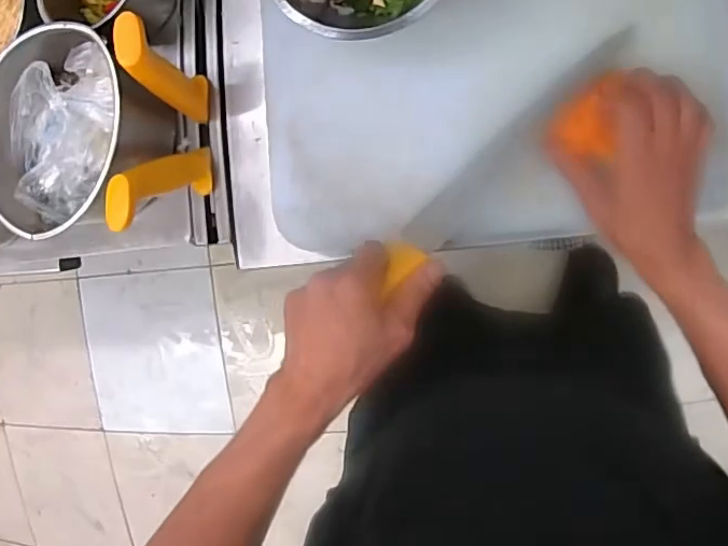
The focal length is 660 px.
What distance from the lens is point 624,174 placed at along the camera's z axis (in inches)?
17.28

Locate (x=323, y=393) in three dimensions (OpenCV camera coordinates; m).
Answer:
(-0.028, 0.081, 0.439)

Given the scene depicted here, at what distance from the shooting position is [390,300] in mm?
461

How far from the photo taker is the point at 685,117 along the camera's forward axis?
1.343 feet

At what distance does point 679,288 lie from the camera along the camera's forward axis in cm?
42.2

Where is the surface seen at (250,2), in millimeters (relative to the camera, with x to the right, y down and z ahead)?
(-110, -244, 564)

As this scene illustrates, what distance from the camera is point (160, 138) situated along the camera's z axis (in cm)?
56.0

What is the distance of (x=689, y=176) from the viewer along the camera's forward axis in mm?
424

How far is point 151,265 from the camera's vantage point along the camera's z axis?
1.525 meters

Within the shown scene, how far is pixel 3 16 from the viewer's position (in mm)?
566

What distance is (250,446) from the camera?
0.419 metres

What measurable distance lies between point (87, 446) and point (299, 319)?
4.843 ft

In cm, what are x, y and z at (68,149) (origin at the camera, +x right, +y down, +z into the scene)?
(-26.1, -10.1, 52.7)
